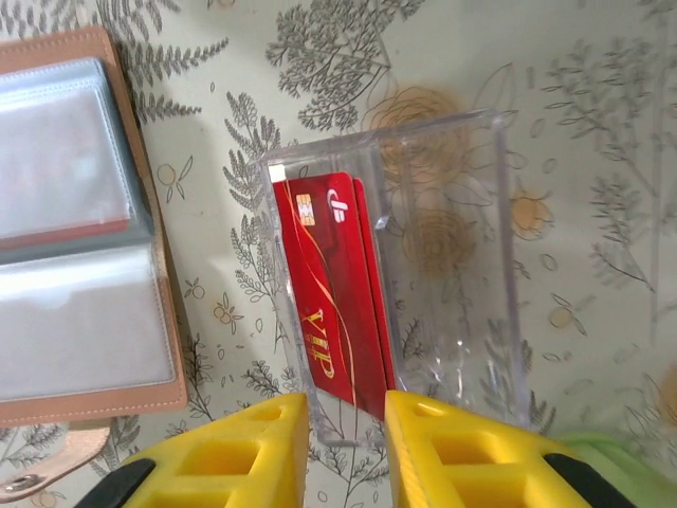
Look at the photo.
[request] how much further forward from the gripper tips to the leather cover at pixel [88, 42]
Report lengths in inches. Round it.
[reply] 4
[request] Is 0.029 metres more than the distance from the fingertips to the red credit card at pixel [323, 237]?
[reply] Nope
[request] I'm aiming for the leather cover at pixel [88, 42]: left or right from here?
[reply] left
